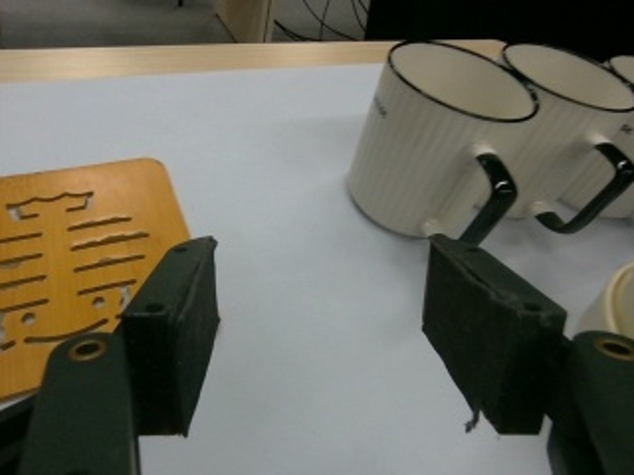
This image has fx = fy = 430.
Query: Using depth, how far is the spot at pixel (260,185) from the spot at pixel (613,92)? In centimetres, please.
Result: 24.2 centimetres.
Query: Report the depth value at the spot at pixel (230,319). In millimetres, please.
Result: 220 millimetres.
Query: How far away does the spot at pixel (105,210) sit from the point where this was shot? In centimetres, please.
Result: 24.5 centimetres.
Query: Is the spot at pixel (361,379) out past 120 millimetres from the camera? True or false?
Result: True.
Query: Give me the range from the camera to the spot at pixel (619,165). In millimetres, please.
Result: 249 millimetres.
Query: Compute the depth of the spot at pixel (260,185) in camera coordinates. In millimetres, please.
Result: 295 millimetres.
